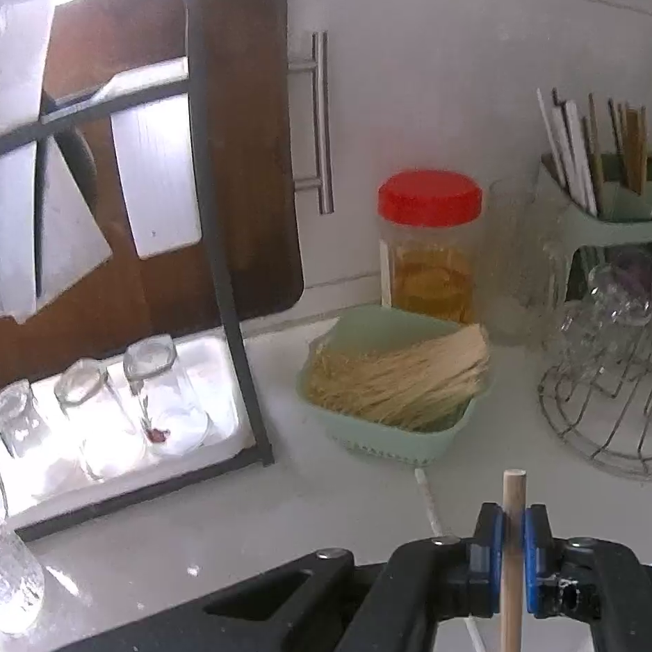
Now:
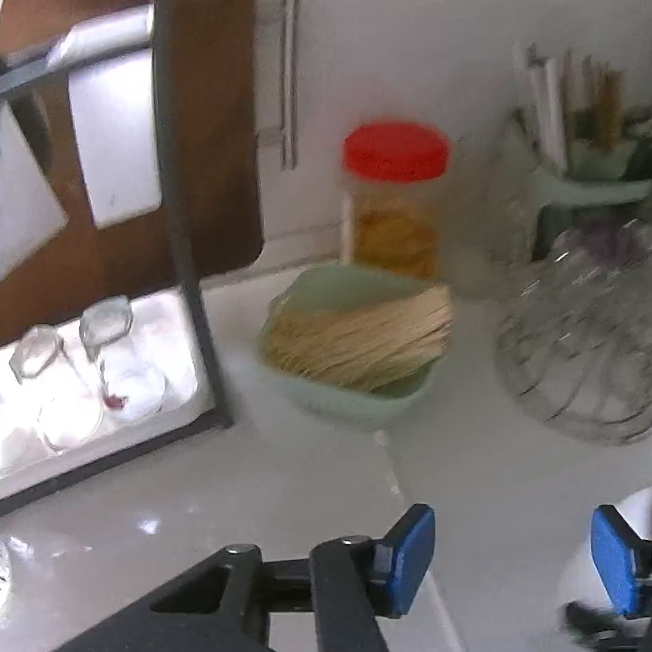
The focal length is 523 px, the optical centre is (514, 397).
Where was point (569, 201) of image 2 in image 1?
[602, 243]
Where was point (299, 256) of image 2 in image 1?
[342, 305]
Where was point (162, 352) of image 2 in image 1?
[206, 394]
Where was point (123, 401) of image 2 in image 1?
[165, 435]
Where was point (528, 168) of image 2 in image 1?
[559, 210]
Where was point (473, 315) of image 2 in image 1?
[512, 357]
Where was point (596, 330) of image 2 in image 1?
[635, 368]
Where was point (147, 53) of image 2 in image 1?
[185, 91]
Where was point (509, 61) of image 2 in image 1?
[536, 107]
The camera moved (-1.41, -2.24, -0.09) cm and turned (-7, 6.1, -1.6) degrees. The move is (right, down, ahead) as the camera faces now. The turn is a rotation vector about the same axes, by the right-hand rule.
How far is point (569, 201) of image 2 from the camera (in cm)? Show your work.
Match in image 1: (602, 243)
Lens distortion: too large to triangulate
Depth ≈ 49.1 cm
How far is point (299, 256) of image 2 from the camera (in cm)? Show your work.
Match in image 1: (342, 305)
Lens distortion: too large to triangulate
Depth ≈ 50.2 cm
